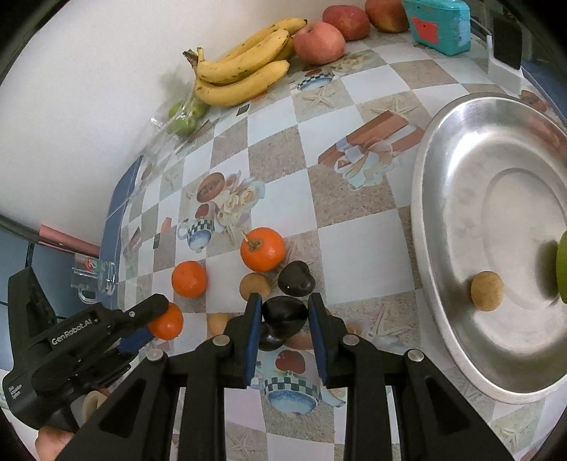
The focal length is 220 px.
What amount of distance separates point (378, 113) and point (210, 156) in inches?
8.77

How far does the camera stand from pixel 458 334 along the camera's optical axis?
83 millimetres

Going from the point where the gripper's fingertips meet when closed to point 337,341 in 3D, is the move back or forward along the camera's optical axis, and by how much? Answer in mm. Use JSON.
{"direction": "back", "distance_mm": 52}

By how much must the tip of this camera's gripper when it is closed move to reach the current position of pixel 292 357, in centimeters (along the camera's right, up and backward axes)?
(0.7, -5.4, -2.6)

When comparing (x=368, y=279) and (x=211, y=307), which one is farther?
(x=211, y=307)

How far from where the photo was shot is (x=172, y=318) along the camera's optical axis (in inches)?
6.28

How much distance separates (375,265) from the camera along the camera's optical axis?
14.4 cm

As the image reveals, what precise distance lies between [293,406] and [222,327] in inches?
3.64

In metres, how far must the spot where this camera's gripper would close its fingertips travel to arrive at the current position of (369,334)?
0.065

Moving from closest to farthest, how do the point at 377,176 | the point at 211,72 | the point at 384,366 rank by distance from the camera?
the point at 384,366
the point at 377,176
the point at 211,72

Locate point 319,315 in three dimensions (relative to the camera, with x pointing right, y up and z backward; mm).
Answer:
(17, -32, -94)

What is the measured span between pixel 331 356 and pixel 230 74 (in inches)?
13.60

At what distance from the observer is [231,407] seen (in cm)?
16.9

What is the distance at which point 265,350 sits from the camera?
15.6 centimetres

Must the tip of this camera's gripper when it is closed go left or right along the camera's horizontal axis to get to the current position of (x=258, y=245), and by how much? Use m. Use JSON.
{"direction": "left", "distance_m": 0.019}

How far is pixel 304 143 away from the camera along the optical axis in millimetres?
199

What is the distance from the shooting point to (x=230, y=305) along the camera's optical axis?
7.88 inches

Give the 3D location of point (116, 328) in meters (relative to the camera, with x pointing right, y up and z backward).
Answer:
(-0.117, -0.060, -0.112)

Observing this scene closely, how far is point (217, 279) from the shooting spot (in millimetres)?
217

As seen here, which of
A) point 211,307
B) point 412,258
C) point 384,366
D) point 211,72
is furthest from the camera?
point 211,72

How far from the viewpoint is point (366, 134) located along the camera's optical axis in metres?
0.168

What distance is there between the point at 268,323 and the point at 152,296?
4.37 inches

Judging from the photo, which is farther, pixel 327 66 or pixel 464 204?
pixel 327 66

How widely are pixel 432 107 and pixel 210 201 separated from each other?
26.8 centimetres

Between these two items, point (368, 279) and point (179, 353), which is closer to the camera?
point (368, 279)

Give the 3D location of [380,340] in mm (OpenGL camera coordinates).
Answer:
(67, -66, -128)

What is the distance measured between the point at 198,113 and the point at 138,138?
28.0 centimetres
